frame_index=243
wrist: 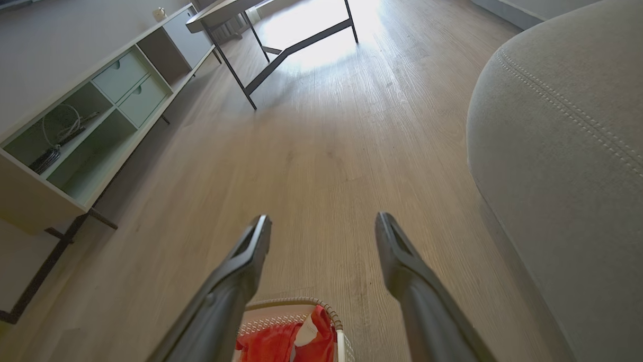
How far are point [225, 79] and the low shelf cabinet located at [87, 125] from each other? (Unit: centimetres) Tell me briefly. roughly 104.1 cm
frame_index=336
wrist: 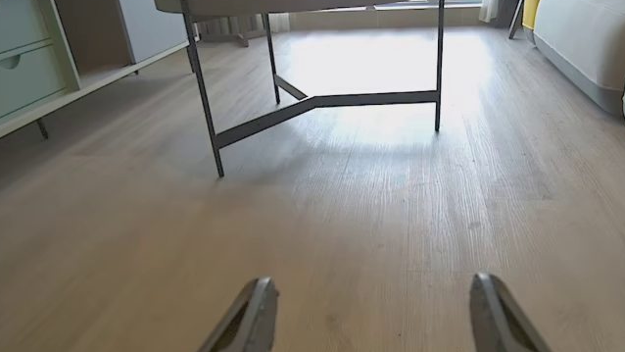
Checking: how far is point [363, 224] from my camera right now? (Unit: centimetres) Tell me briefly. About 105.6 cm.
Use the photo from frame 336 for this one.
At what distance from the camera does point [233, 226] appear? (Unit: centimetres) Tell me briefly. It's 111.8 cm away.
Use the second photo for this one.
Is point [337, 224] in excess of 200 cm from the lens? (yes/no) no
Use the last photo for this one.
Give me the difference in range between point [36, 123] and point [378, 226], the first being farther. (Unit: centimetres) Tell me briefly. It's 88.2 cm farther away.
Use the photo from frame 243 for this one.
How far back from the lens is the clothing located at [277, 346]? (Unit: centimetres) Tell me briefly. The depth is 42.7 cm.
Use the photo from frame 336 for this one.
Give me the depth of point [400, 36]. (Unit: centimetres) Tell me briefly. The camera is 291.9 cm from point [400, 36].
